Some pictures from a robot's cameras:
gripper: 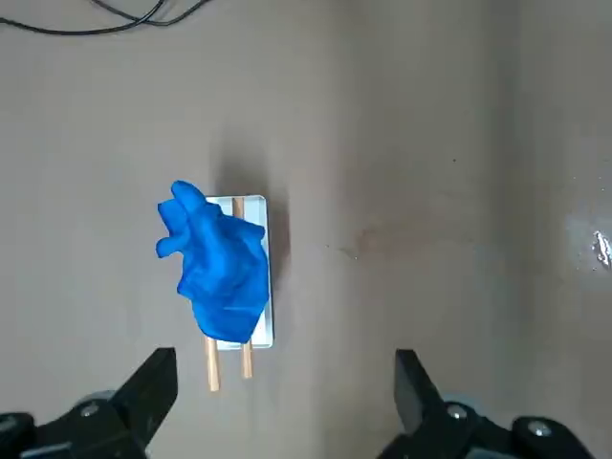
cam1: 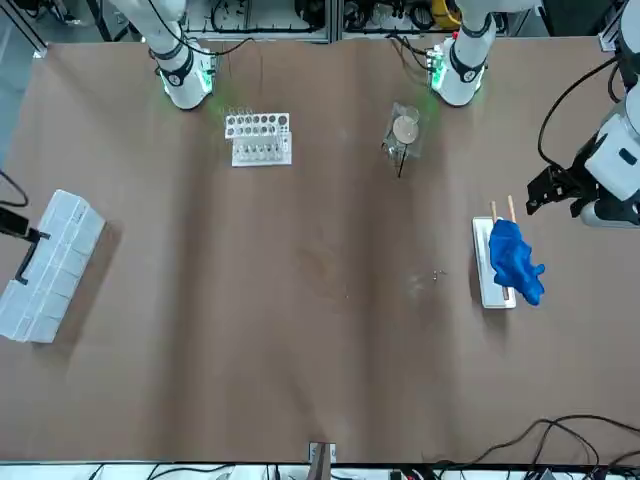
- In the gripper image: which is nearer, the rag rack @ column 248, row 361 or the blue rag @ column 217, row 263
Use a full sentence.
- In the comparison between the rag rack @ column 248, row 361 and the blue rag @ column 217, row 263, the closer to the camera is the blue rag.
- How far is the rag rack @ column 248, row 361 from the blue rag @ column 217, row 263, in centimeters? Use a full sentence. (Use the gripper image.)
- From the rag rack @ column 248, row 361 to the blue rag @ column 217, row 263 it is 22 cm.
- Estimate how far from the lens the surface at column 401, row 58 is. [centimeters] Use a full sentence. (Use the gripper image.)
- Looking through the camera, the surface at column 401, row 58 is about 55 cm away.
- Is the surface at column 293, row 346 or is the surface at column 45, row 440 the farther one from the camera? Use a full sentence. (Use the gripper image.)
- Of the surface at column 293, row 346 and the surface at column 45, row 440, the camera is farther from the surface at column 293, row 346.
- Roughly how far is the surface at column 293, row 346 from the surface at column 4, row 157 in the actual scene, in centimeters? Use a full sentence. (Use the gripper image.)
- The vector from the surface at column 293, row 346 to the surface at column 4, row 157 has a length of 52 cm.
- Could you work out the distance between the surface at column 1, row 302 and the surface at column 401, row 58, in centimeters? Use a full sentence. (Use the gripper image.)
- A string stretched from the surface at column 1, row 302 to the surface at column 401, row 58 would measure 72 cm.
